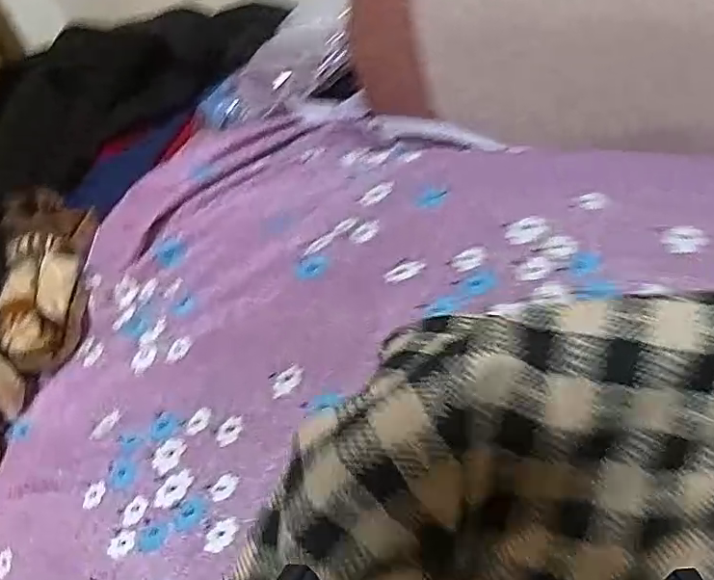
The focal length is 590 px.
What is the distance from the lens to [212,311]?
448mm

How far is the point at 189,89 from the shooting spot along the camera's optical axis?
70.4 centimetres

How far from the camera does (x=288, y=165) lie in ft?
1.805

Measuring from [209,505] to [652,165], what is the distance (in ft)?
1.249

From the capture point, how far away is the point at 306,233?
477 millimetres

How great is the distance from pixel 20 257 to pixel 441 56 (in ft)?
1.497

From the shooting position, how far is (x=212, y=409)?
37.4 cm

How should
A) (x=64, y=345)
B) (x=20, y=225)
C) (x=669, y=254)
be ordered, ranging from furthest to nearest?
(x=20, y=225)
(x=64, y=345)
(x=669, y=254)

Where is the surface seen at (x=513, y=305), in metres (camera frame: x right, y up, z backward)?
(0.090, -0.008, -0.334)

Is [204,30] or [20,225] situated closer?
[20,225]

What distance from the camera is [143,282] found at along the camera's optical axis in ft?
1.681

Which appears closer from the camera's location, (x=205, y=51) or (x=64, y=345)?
(x=64, y=345)

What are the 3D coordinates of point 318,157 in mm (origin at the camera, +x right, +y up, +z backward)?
(-40, 126, -553)

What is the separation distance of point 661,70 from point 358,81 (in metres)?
0.296

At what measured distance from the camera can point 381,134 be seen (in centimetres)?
55.6

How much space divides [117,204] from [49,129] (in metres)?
0.174

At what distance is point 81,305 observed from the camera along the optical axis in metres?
0.526
